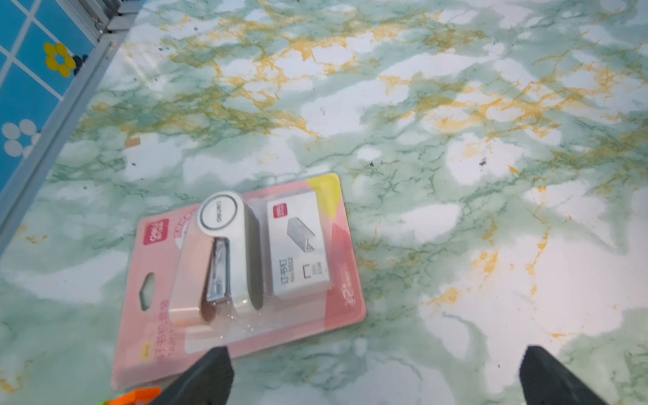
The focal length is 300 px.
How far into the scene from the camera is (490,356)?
0.156 m

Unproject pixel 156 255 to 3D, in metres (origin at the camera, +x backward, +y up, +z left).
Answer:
(-0.210, -0.031, 0.101)

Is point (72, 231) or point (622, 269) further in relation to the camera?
point (72, 231)

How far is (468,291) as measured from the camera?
0.567ft

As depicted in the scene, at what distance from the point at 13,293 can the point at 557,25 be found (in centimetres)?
47.5

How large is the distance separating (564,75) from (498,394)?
252 mm

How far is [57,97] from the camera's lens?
0.361m

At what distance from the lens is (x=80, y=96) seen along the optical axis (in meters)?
0.359

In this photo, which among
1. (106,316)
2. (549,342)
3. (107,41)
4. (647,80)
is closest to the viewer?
(549,342)

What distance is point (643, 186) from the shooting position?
183mm

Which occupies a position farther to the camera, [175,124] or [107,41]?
[107,41]

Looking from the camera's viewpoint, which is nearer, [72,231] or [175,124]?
[72,231]

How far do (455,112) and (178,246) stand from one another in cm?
22.2

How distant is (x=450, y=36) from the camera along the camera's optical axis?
0.910 feet

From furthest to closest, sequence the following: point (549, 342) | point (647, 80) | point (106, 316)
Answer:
point (647, 80) > point (106, 316) > point (549, 342)

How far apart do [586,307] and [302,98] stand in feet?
0.806

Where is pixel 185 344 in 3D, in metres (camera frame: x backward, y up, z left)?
(-0.180, -0.072, 0.072)

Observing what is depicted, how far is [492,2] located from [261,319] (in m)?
0.360

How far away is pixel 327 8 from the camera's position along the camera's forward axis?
0.320m

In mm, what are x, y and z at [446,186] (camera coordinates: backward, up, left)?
(-206, 11, -89)

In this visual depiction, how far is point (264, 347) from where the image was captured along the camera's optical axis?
0.571 ft

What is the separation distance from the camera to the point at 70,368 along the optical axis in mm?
190

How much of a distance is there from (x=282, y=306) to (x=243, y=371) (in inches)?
1.42
